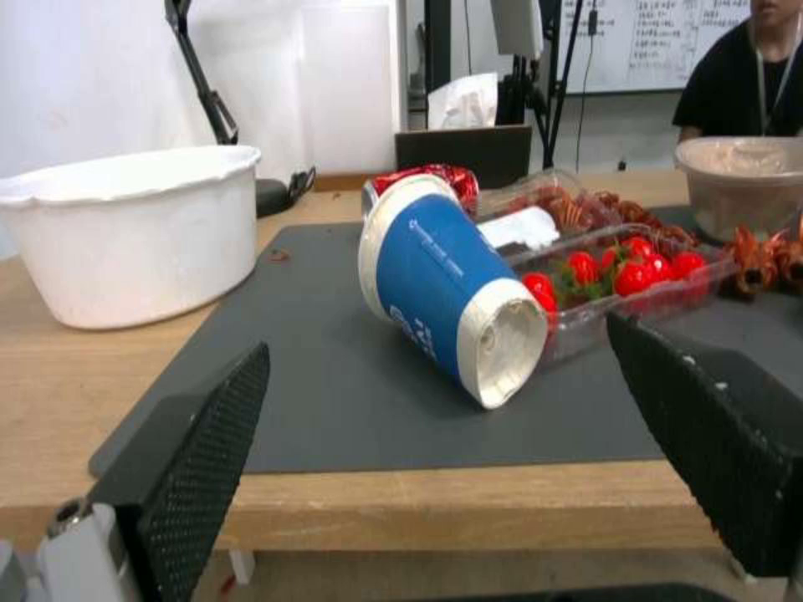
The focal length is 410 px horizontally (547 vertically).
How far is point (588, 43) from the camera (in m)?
2.30
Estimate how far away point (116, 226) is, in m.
0.30
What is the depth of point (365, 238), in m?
0.28
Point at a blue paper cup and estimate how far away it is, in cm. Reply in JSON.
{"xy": [433, 278], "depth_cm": 23.8}
